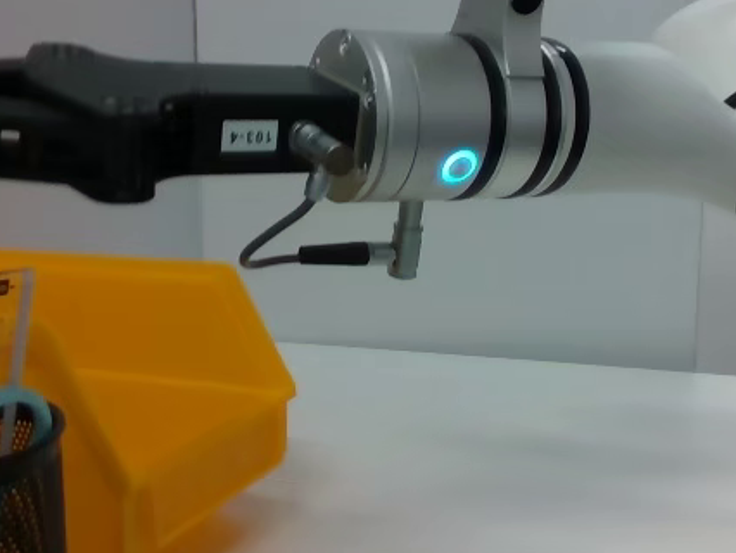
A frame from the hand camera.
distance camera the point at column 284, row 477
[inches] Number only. 22.2
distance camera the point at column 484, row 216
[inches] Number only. 31.8
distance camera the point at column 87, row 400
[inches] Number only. 15.4
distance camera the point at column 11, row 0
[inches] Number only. 25.3
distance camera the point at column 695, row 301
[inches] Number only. 30.4
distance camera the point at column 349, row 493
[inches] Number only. 21.3
